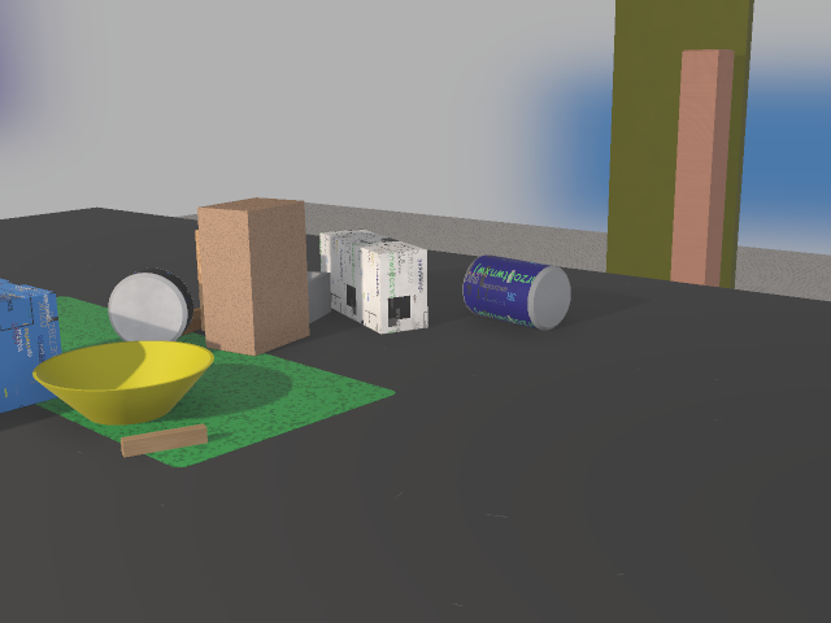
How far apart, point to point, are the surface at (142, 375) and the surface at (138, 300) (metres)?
0.15
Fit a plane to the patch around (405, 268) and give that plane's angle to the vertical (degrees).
0
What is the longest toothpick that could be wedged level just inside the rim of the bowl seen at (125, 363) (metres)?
0.15
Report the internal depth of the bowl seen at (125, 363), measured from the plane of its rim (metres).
0.04
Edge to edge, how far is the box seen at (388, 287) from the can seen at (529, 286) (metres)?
0.05
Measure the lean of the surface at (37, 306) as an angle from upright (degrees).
0
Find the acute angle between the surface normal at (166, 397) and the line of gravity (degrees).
47
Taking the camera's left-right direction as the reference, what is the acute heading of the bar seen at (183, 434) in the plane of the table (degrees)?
27
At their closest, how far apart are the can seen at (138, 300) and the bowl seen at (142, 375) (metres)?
0.11
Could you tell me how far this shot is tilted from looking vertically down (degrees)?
76
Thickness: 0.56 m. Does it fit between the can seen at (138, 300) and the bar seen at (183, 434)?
No
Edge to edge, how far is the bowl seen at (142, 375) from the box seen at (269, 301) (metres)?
0.11
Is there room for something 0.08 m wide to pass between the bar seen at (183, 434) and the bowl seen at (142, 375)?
No
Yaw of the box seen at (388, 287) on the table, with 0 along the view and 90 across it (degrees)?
27
